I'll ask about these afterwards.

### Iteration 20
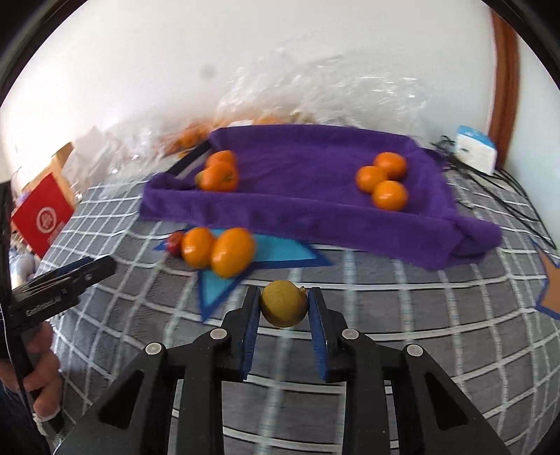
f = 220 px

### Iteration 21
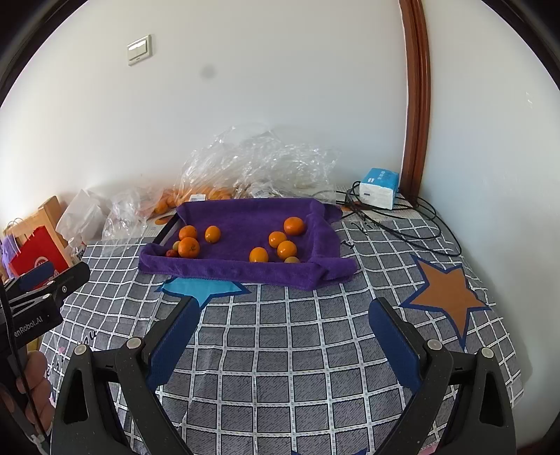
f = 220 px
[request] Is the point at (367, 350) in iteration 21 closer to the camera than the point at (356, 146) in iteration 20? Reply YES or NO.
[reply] YES
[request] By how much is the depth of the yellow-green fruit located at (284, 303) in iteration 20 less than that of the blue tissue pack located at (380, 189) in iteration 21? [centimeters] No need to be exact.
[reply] 37 centimeters
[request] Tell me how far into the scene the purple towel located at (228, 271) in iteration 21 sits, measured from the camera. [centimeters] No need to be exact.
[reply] ~34 centimeters
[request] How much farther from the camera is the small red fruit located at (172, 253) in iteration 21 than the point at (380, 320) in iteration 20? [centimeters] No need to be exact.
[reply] 25 centimeters
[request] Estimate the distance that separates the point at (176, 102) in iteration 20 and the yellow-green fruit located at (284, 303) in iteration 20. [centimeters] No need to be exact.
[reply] ~58 centimeters
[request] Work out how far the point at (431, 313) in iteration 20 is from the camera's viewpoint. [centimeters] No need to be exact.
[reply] ~13 centimeters
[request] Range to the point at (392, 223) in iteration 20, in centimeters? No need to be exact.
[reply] ~15 centimeters
